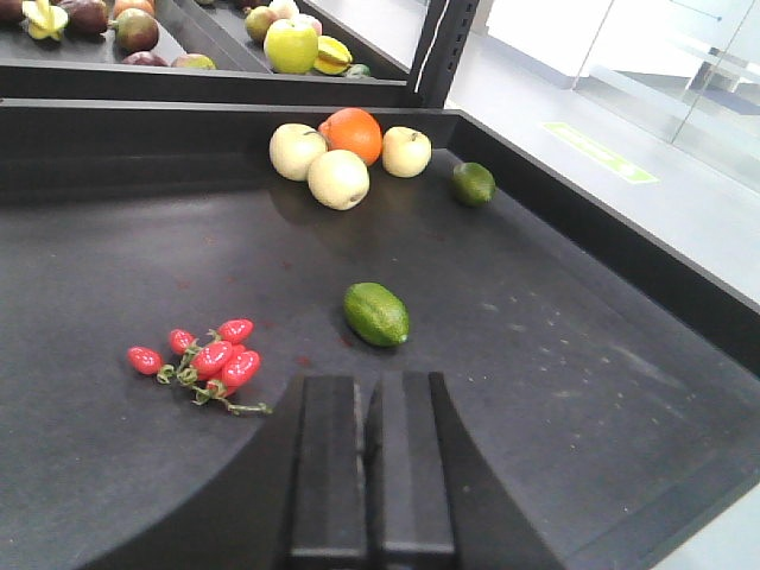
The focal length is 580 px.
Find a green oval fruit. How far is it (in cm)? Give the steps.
Location: (375, 314)
Edge pixels: (344, 314), (407, 314)
Size in pixels = 407 - 344 = 63 px
True size ≈ 6.5 cm
Depth = focal length * true size / size in pixels = 580 * 6.5 / 63 = 59.8 cm
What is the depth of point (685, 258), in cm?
80.1
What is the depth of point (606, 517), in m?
0.496
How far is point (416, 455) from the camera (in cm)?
9.3
